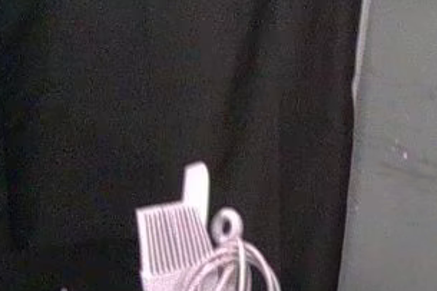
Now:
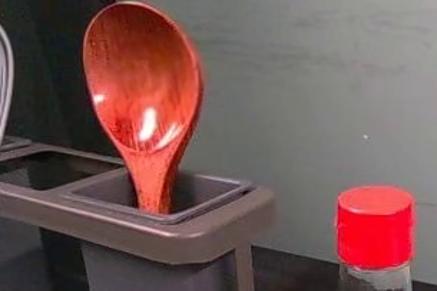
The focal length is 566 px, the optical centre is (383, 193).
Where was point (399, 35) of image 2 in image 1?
out of view
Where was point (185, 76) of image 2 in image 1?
out of view
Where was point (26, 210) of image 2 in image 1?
out of view
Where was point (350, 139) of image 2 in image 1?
out of view
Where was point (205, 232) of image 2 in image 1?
out of view
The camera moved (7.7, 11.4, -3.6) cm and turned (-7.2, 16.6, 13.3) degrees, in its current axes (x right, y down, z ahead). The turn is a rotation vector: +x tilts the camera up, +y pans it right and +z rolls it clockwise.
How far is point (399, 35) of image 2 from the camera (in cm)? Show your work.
In image 1: out of view, so can't triangulate
Depth by eye ≈ 74.7 cm
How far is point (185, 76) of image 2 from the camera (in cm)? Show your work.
In image 1: out of view, so can't triangulate
Depth by eye ≈ 25.5 cm
